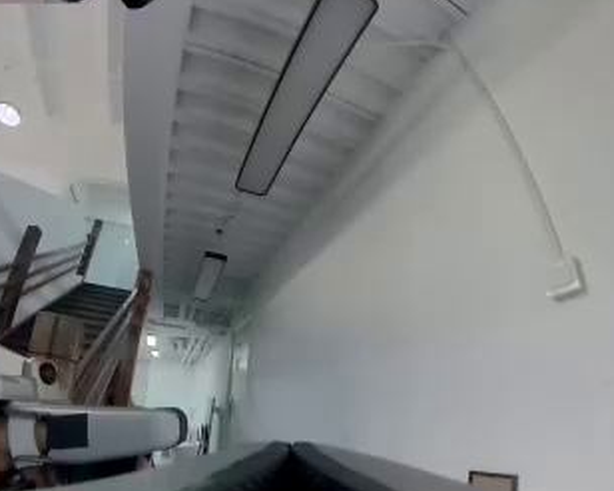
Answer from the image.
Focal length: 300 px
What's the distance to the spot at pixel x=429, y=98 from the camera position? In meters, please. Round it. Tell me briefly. From the lens, the spot at pixel x=429, y=98 is about 1.40 meters away.
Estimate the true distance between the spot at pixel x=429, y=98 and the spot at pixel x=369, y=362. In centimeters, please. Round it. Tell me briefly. Straight-line distance, the spot at pixel x=429, y=98 to the spot at pixel x=369, y=362: 131 centimeters.
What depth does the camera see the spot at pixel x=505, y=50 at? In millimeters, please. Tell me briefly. The spot at pixel x=505, y=50 sits 994 millimeters from the camera.
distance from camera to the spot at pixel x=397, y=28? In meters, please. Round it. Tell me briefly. Measured from the camera, the spot at pixel x=397, y=28 is 1.33 meters away.
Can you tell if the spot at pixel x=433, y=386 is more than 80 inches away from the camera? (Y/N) N.
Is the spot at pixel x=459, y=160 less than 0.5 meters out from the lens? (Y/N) N.
